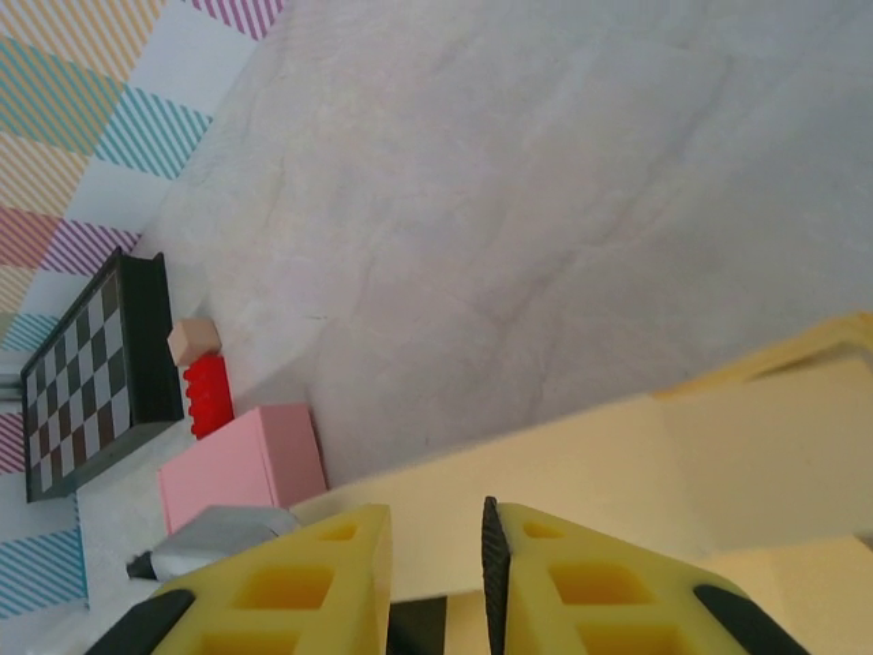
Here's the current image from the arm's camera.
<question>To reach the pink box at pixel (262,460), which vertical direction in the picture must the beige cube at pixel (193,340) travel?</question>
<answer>down</answer>
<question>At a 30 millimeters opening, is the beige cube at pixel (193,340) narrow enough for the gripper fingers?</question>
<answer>No</answer>
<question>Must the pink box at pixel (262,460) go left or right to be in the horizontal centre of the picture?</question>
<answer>right</answer>
